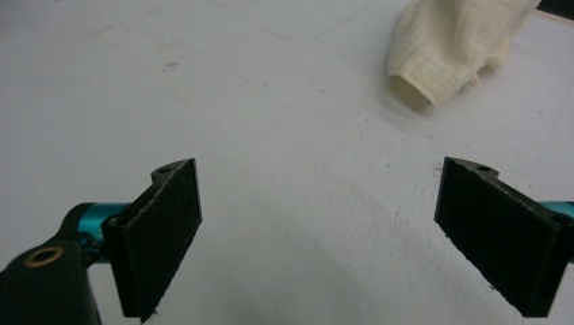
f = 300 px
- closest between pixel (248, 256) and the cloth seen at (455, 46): pixel (248, 256)
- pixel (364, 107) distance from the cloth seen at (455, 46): 0.07 metres
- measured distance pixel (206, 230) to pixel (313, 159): 0.08 metres
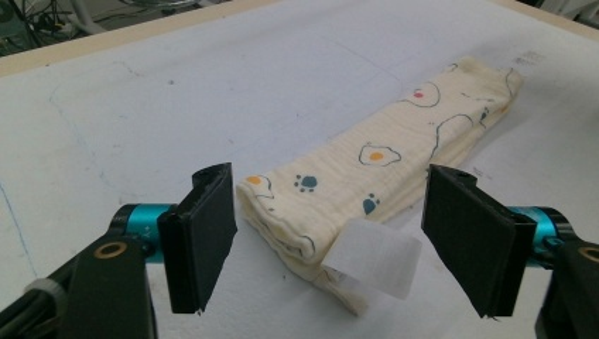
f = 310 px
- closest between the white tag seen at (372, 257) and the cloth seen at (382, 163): the white tag
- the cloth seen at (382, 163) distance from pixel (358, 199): 0.04 metres
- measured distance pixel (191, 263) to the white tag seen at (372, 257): 0.10 metres
